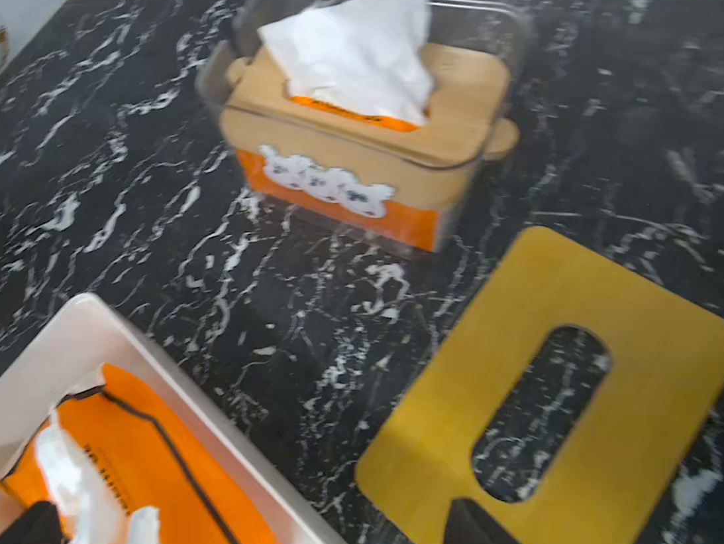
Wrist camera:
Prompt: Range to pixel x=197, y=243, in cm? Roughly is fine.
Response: Maybe 36 centimetres.

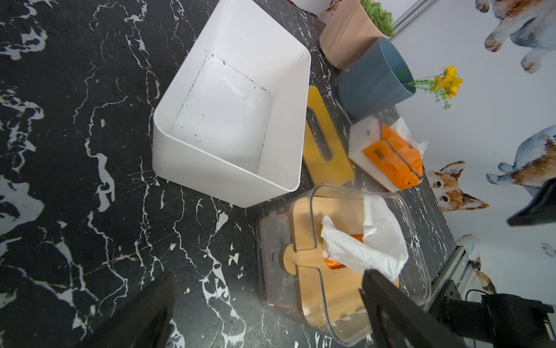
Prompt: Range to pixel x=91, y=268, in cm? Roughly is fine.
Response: Maybe 16 centimetres.

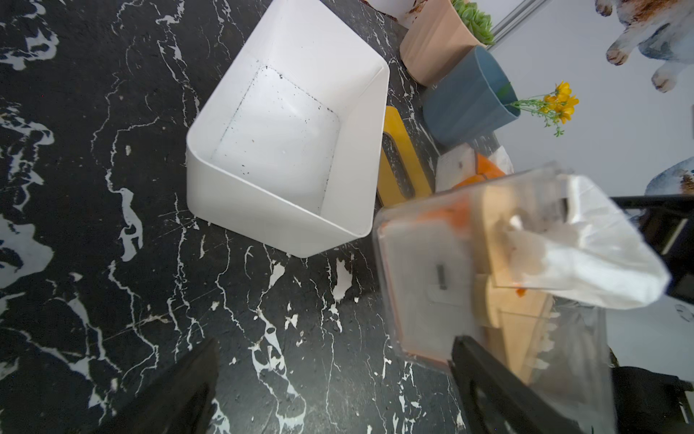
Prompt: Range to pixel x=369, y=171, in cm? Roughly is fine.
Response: Maybe 22 centimetres.

